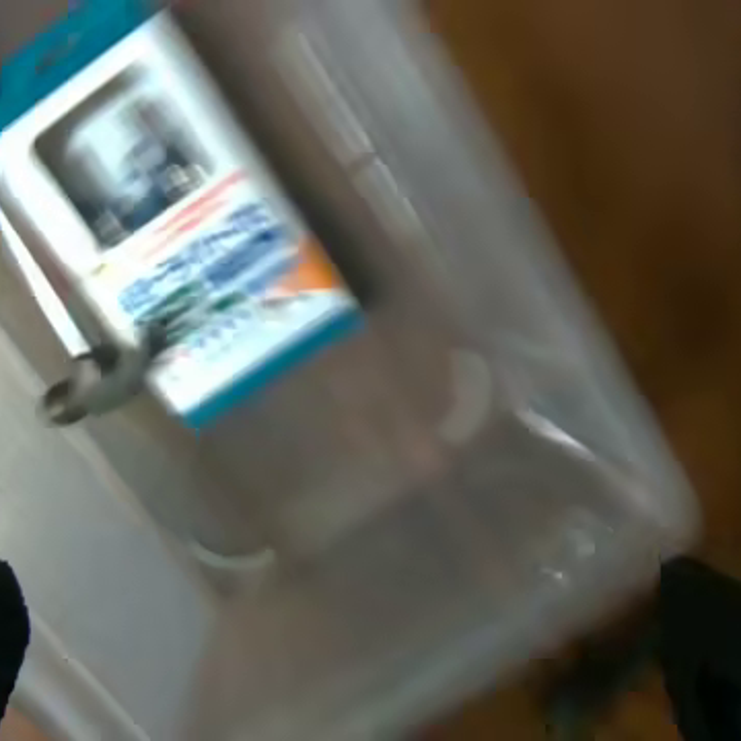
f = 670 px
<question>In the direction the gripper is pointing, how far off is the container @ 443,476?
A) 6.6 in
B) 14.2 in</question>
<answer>A</answer>
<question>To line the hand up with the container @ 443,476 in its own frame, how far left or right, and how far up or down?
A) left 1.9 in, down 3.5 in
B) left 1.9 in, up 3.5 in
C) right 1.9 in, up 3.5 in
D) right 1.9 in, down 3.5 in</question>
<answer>D</answer>
